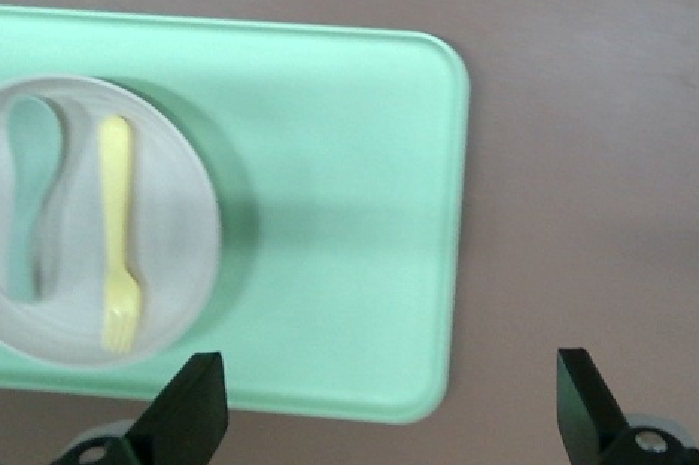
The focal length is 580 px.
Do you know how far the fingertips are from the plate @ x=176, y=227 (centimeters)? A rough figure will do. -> 28
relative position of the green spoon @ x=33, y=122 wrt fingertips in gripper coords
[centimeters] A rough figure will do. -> left: 24 / up: 5 / forward: 22
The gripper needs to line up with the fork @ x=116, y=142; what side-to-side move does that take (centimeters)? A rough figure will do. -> left: 19
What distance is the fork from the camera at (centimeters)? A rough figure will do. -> 38
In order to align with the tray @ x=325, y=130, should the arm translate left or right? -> left
